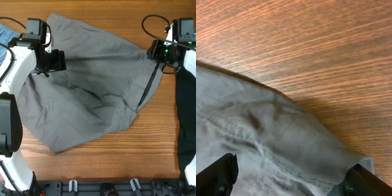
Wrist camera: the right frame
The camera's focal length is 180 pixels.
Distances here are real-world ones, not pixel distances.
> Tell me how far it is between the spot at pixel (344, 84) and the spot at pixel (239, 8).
0.116 metres
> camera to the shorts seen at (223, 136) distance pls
0.161 metres
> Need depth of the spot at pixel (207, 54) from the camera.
0.172 metres
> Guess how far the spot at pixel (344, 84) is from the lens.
0.133 metres
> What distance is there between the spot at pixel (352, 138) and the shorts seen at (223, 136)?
0.113 metres
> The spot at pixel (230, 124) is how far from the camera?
0.157 metres
